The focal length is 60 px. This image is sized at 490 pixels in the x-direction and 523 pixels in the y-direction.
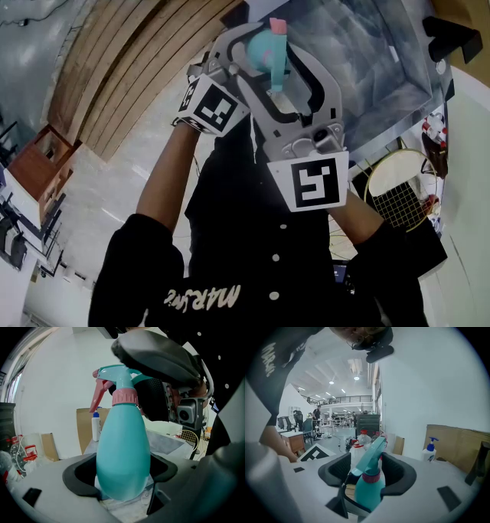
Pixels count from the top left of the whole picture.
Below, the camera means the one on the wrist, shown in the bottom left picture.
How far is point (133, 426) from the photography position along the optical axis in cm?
6.4

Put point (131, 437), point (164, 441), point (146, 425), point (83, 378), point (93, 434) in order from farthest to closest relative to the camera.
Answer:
1. point (146, 425)
2. point (83, 378)
3. point (164, 441)
4. point (93, 434)
5. point (131, 437)

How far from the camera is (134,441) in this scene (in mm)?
59

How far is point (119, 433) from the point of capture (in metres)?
0.061

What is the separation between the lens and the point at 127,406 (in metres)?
0.070

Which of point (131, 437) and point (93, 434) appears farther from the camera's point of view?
point (93, 434)

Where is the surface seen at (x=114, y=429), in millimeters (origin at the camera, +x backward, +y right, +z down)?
(-63, -9, 6)

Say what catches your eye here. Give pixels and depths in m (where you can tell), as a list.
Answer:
- pink trigger (97, 395)
- teal spray bottle (122, 454): 0.055 m

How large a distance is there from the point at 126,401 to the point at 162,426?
1.401 m

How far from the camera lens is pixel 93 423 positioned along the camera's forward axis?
252 mm

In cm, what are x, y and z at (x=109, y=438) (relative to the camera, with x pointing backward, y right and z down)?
(-6.3, -1.5, 1.6)

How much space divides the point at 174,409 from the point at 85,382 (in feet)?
2.369

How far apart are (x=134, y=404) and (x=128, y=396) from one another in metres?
0.013

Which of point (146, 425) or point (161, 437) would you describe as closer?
point (161, 437)

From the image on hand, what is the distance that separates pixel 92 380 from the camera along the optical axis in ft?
1.536

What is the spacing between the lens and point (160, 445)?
0.384m

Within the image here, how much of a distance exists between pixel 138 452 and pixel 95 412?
28.0 centimetres

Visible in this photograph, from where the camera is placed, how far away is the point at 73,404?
1.470ft
